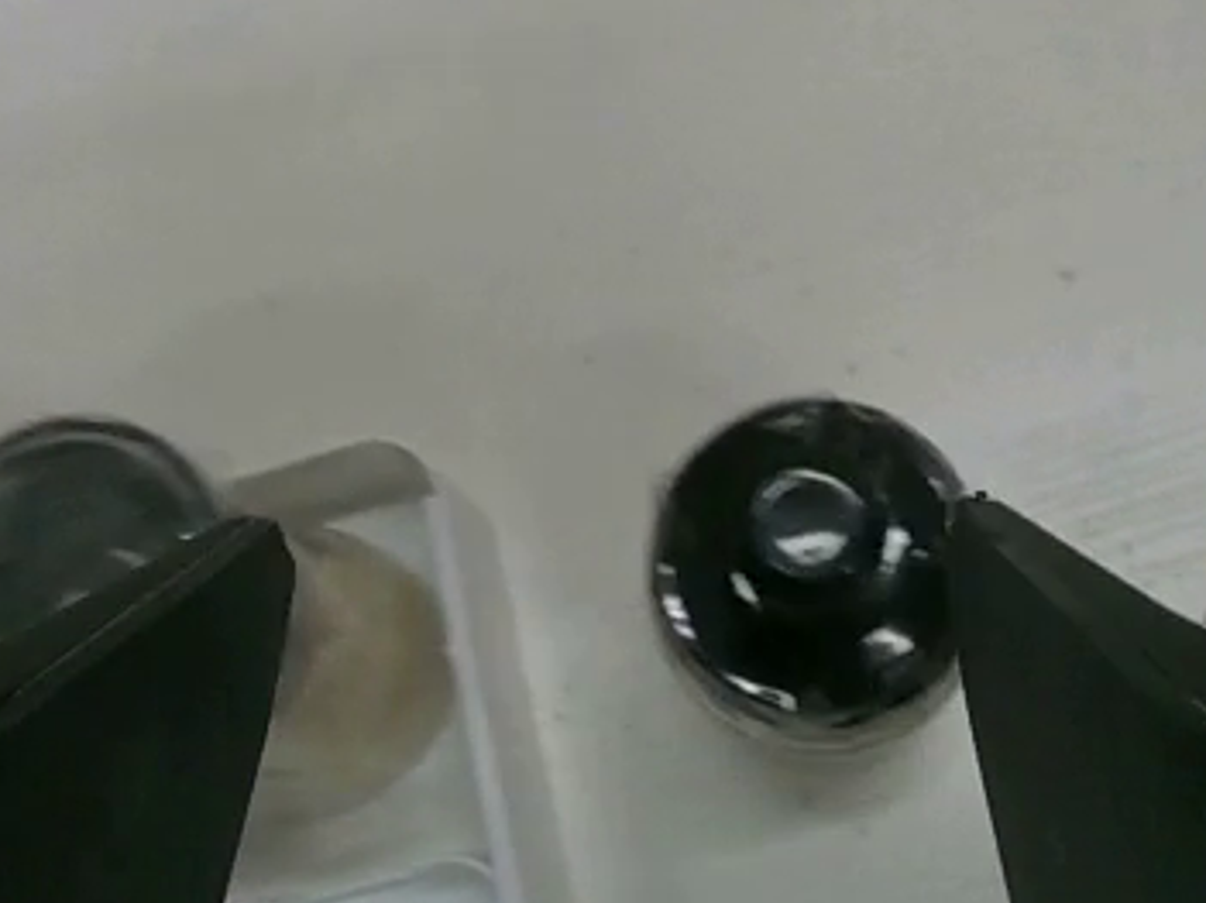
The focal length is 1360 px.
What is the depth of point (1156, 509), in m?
0.33
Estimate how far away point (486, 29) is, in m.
0.40
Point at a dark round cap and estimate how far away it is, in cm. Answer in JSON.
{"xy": [802, 523], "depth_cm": 22.2}
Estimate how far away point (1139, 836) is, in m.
0.09
